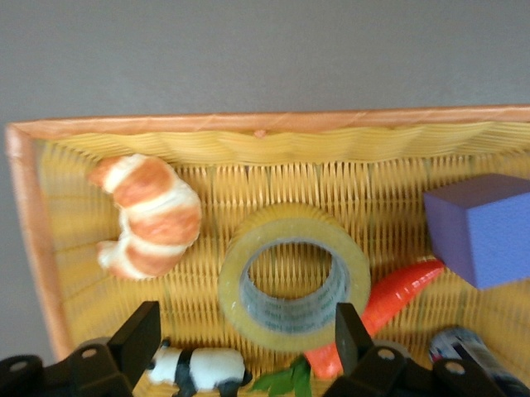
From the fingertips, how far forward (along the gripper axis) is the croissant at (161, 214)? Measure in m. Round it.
0.06 m

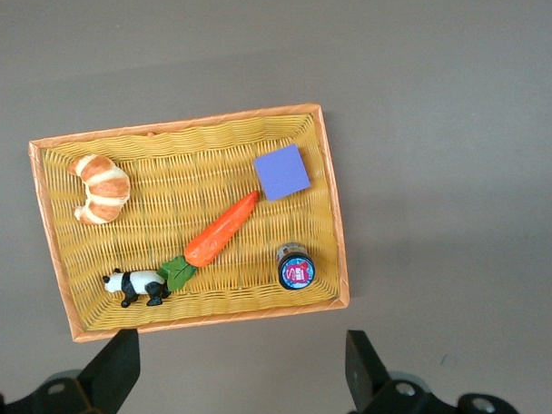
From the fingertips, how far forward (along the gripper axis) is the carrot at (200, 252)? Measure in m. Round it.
0.33 m

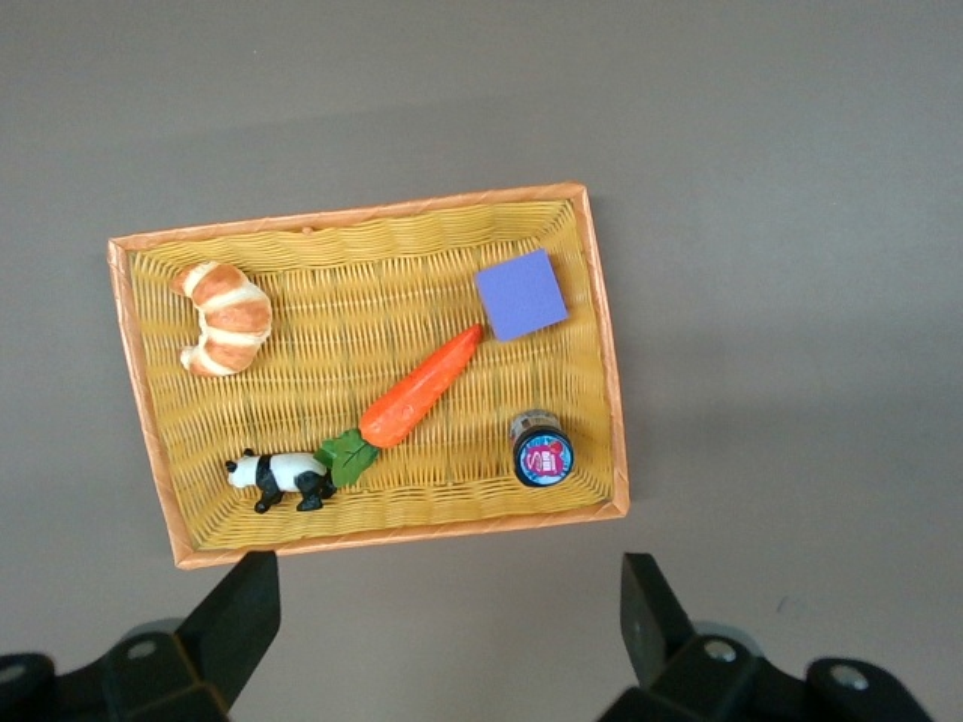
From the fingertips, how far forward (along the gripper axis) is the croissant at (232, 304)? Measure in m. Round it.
0.33 m

